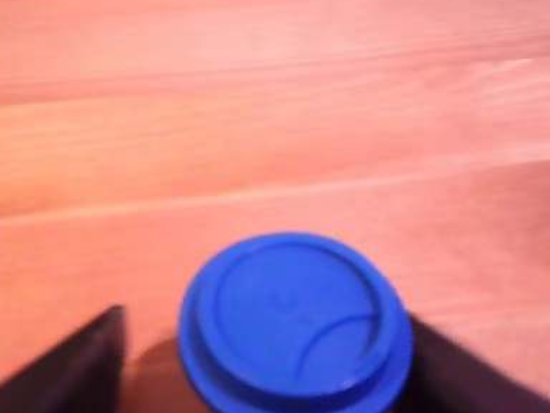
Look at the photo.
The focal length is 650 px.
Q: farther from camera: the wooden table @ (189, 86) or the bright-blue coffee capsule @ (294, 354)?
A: the wooden table
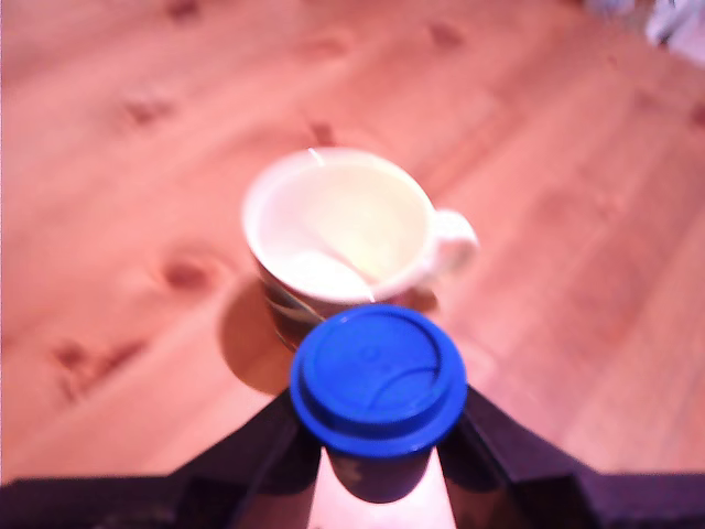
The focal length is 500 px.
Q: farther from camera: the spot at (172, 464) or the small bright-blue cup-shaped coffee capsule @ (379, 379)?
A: the spot at (172, 464)
